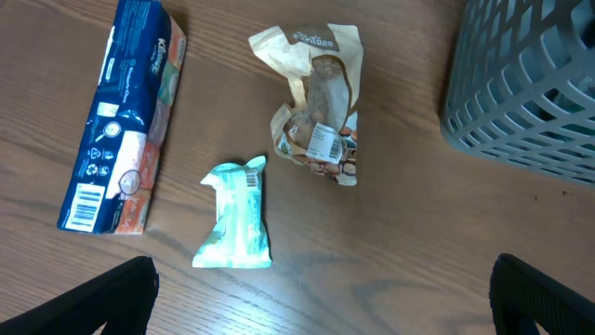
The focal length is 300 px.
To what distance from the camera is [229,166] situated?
13.87 inches

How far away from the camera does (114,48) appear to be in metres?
0.33

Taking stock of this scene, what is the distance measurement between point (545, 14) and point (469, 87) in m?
0.11

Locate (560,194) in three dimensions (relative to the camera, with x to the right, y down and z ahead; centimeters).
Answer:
(33.3, 3.3, 38.2)

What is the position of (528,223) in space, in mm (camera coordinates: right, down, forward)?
(287, 70, 374)

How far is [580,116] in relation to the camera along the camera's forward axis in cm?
20.8

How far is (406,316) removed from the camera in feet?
1.16

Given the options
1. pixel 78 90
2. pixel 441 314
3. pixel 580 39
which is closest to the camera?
pixel 580 39

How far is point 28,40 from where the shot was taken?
410 millimetres

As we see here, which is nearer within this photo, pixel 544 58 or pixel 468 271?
pixel 544 58

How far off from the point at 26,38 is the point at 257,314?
1.578ft

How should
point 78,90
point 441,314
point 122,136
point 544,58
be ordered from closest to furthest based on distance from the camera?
point 544,58
point 122,136
point 441,314
point 78,90

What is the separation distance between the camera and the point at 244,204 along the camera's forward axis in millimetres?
333

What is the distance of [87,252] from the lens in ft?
1.18

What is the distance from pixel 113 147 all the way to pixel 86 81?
158 millimetres

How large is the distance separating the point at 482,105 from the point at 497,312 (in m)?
0.24

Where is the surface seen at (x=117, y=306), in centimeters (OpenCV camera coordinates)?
(-4.7, 3.6, 7.8)

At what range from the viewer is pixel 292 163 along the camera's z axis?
38.4 centimetres

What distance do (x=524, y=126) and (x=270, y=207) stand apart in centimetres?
26.9

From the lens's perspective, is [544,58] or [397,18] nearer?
[544,58]

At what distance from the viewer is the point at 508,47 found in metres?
0.23

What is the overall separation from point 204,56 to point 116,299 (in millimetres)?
390
